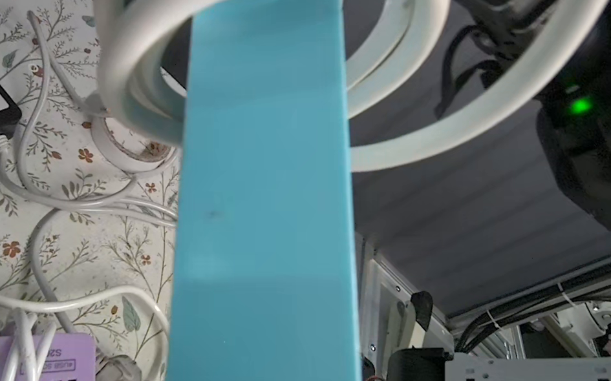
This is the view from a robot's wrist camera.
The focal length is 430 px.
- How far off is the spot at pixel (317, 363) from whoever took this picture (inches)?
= 2.8
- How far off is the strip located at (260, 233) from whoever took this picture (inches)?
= 3.0
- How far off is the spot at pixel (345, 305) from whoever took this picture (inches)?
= 2.9
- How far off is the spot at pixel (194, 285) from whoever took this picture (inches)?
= 2.8
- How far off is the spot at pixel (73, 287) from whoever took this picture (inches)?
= 14.6
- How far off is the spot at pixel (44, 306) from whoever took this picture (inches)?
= 12.8
